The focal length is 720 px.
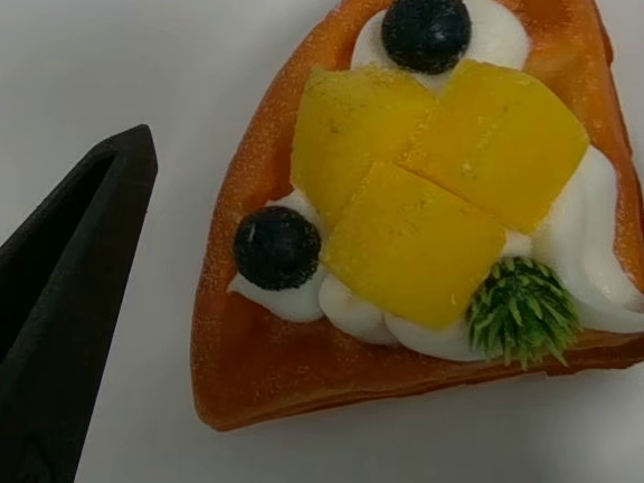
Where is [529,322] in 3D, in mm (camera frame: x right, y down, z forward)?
(29, 11, 102)

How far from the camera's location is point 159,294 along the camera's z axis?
0.567 feet

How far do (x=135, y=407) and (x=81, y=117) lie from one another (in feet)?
0.233

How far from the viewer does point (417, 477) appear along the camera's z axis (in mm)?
160

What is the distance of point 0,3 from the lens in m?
0.185

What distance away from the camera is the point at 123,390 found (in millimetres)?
173

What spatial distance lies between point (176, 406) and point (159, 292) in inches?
1.03

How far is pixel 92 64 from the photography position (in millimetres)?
180

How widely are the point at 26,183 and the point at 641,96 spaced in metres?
0.147

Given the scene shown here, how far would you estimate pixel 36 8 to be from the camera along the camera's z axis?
7.22 inches

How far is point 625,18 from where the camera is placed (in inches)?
6.15

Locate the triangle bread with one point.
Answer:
(418, 188)

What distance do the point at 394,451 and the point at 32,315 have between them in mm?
95

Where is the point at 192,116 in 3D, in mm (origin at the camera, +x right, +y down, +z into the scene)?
(-31, -30, 174)

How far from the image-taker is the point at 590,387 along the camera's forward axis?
0.506 feet
